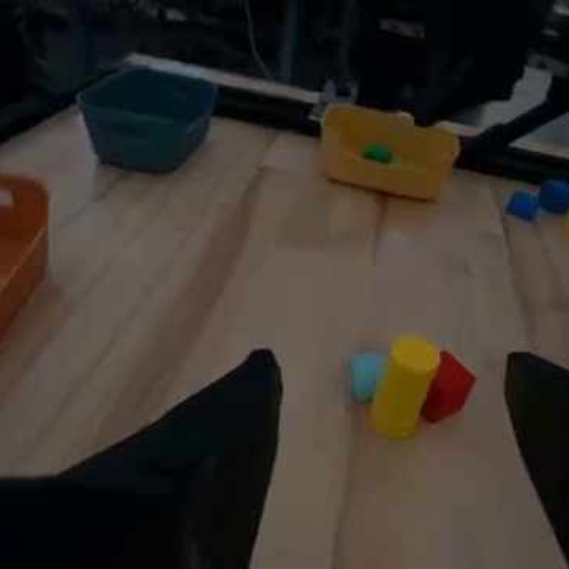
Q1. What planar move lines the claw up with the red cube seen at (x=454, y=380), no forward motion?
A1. 0.051 m to the right; 0.105 m down.

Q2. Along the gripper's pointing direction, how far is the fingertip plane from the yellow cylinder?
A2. Approximately 0.150 m.

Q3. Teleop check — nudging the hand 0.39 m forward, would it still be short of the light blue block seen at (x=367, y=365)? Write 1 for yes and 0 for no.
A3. 0

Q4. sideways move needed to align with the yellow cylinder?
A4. 0.020 m to the right.

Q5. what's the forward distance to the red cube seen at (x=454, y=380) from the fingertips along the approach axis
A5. Approximately 0.182 m.

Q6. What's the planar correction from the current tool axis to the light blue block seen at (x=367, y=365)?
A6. 0.003 m to the left; 0.102 m down.

